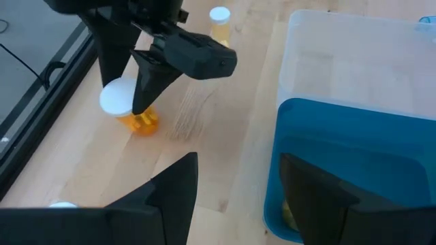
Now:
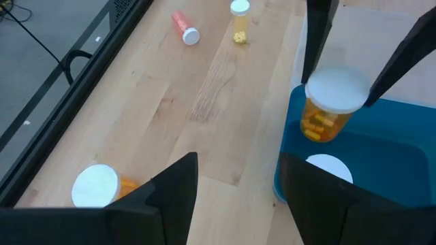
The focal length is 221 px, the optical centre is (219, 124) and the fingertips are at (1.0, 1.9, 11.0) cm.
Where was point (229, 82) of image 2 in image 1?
[212, 95]
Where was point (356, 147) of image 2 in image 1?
[351, 160]
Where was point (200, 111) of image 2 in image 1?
[181, 130]
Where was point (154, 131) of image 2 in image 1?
[131, 155]
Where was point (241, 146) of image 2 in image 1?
[227, 167]
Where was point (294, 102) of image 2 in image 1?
[285, 116]
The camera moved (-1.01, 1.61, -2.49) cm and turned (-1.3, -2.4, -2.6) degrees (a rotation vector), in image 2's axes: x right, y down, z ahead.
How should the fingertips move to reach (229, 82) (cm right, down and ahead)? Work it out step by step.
In image 1: (212, 95)
Lens distortion: small
With the camera's turn undone = (212, 95) rotated by (1.3, 2.4, 2.6) degrees = (223, 90)
Disparity in y = 90 - 82 = 8 px, too small to triangulate
Estimated depth ≈ 32.3 cm
Right of the camera = (x - centre x) * depth / focal length = (229 - 219) * 32.3 / 221 = 1.5 cm
Down from the camera = (y - centre y) * depth / focal length = (82 - 124) * 32.3 / 221 = -6.1 cm
Offset = (right, down, depth) - fingertips = (1.5, -6.1, 32.3) - (1.0, 1.9, 11.0) = (0.5, -8.0, 21.3) cm
Is that point where the fingertips would close? no
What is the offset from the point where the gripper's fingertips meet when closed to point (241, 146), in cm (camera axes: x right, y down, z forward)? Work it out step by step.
In image 1: (227, 167)
Lens distortion: small
With the camera's turn undone = (227, 167) rotated by (1.3, 2.4, 2.6) degrees = (234, 162)
Disparity in y = 162 - 146 = 16 px
Pixels from centre = 162 - 124 = 38 px
Depth = (focal length * move down - pixels from centre * move ahead) / disparity = (221 * 1.61 - 38 * (-2.49)) / 16 = (355.81 - (-94.62)) / 16 = 450.43 / 16 = 28.2 cm
Right of the camera = (x - centre x) * depth / focal length = (241 - 219) * 28.2 / 221 = 2.8 cm
Down from the camera = (y - centre y) * depth / focal length = (146 - 124) * 28.2 / 221 = 2.8 cm
Offset = (right, down, depth) - fingertips = (2.8, 2.8, 28.2) - (1.0, 1.9, 11.0) = (1.8, 0.9, 17.2) cm
Is that point where the fingertips would close? no
